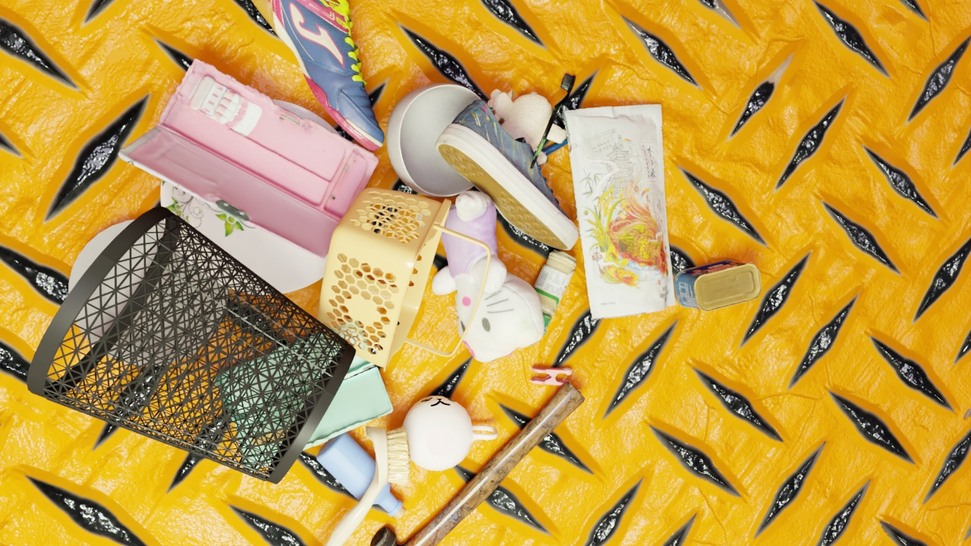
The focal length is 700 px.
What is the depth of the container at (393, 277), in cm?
78.5
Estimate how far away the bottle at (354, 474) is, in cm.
87.0
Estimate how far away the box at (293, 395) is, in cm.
84.7
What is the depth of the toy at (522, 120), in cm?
87.0
